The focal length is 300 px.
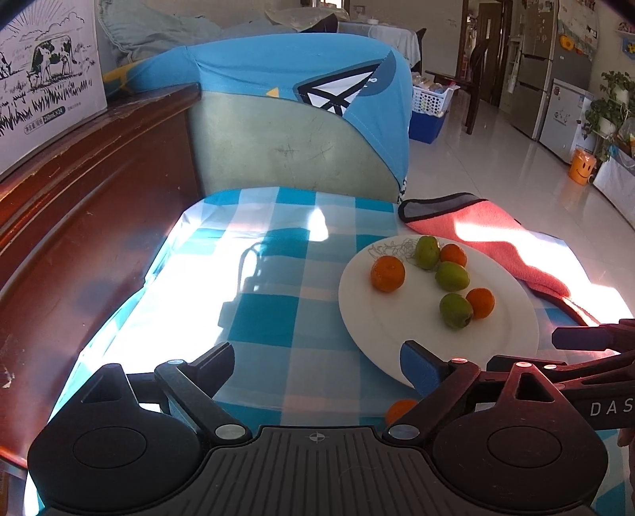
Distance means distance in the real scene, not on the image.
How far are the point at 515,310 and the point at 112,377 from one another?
1.047 feet

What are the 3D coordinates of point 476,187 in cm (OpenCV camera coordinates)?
(73.9, -40.2, 120.0)

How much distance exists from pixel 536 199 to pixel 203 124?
1.577 m

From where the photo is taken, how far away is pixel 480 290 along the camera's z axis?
0.248 m

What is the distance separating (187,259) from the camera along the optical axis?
0.324 m

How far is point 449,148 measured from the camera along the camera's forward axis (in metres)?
1.564

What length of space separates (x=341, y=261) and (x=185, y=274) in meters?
0.173

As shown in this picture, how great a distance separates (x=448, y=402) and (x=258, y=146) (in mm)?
401

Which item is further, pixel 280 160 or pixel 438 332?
pixel 280 160

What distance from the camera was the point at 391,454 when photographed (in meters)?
0.053

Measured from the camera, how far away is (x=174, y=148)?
0.329 metres

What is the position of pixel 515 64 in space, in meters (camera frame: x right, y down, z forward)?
(2.208, -2.346, 2.128)

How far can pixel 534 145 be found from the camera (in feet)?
6.586

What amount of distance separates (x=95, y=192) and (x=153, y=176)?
10.0 centimetres

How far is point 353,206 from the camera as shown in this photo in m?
0.402

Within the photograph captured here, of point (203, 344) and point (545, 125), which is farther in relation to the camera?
point (545, 125)

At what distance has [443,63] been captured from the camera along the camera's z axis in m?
3.223

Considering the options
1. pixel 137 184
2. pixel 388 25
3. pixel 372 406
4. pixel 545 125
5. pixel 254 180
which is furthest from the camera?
pixel 545 125

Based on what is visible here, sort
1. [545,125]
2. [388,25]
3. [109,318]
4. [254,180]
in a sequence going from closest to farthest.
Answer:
[109,318]
[254,180]
[388,25]
[545,125]

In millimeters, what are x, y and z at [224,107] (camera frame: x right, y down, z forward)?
(-130, -230, 349)

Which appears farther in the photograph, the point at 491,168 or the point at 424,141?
the point at 424,141

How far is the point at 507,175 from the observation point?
4.527 ft

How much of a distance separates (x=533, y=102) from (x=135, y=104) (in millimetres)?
3265
